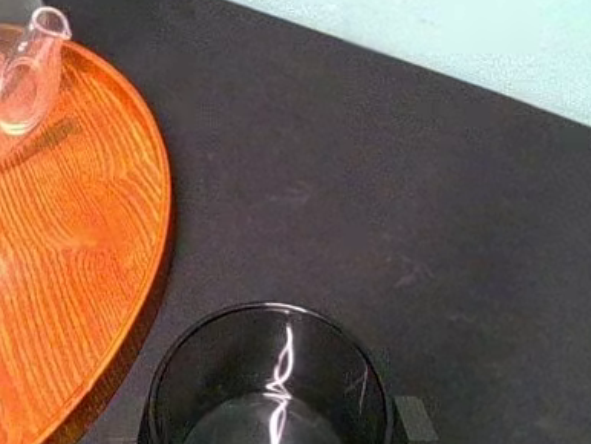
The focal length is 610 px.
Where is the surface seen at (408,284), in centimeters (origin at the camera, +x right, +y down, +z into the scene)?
(4.8, 2.7, 26.4)

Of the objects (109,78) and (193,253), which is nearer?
(193,253)

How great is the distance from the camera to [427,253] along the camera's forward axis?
0.276 m

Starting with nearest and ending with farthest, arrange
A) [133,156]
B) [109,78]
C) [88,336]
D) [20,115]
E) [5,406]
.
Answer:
[5,406] → [88,336] → [20,115] → [133,156] → [109,78]

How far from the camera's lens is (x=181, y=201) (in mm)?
289

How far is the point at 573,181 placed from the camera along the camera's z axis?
1.023 ft

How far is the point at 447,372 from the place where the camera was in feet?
0.774

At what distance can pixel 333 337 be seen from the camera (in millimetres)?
182

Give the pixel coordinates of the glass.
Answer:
[271, 426]

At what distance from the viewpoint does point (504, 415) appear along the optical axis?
0.225 meters

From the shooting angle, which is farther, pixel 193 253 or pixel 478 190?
pixel 478 190

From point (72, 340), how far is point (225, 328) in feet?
0.281

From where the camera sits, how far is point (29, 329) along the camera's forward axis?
0.233 m

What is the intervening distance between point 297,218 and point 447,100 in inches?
5.02

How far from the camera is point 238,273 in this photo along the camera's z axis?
262 millimetres

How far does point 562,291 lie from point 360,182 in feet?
0.337

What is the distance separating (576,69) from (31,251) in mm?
293

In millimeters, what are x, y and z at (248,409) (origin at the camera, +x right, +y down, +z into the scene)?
(-17, 66, 211)
